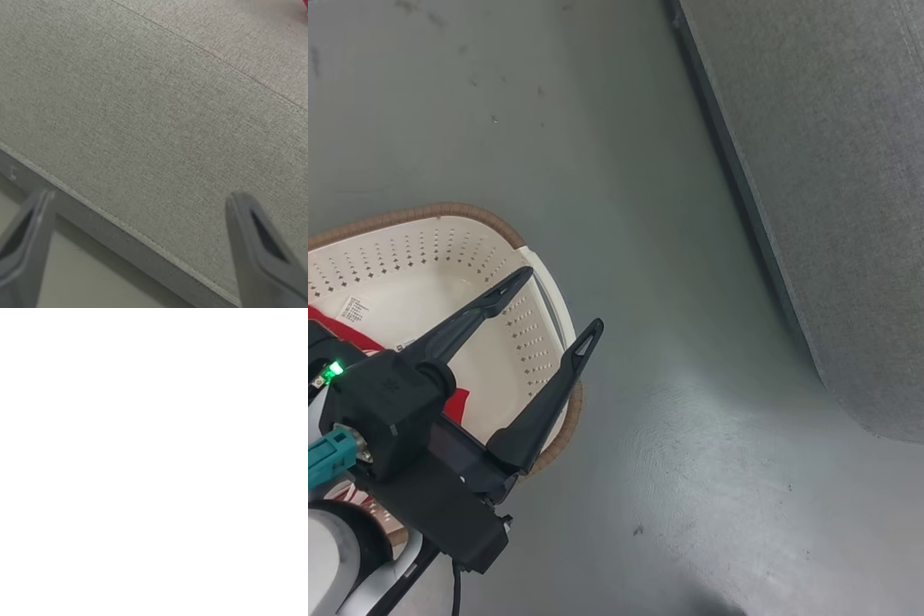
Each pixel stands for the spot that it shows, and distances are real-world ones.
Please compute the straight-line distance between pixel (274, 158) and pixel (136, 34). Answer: About 17.3 centimeters, straight-line.
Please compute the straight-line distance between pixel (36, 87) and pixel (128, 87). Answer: About 10.5 centimeters, straight-line.
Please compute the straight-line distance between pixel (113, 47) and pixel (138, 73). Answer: About 3.5 centimeters, straight-line.
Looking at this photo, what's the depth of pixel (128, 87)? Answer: I'd estimate 41.8 centimeters.
